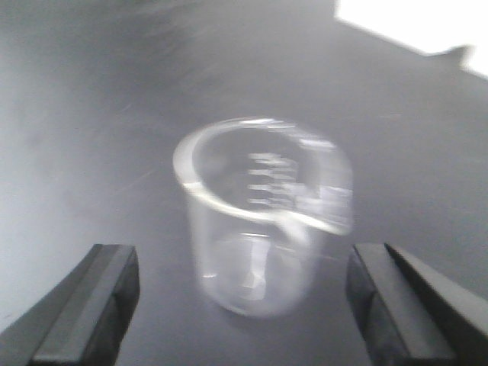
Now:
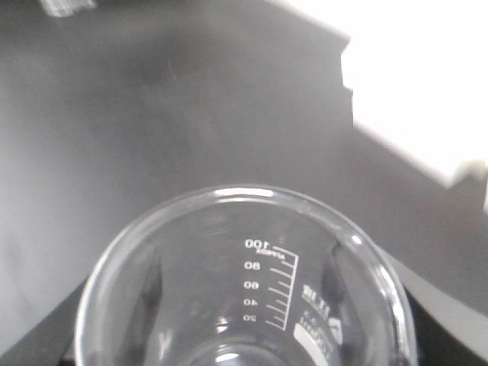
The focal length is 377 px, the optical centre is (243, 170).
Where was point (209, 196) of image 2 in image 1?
moved
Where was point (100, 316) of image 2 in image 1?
moved
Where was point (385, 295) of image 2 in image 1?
moved
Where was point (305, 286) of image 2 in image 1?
moved
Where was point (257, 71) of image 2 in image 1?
out of view
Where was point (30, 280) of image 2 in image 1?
[45, 123]
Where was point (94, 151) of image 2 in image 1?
[100, 36]
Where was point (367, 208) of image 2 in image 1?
[371, 80]
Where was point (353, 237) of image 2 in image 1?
moved
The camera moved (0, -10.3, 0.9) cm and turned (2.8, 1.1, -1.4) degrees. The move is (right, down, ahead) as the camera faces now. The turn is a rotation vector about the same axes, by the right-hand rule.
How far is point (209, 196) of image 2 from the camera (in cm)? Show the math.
Same point in image 1: it moved, so can't triangulate
Depth: about 10.0 cm
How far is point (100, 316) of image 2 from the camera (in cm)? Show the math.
Same point in image 1: it moved, so can't triangulate
Depth: about 7.8 cm
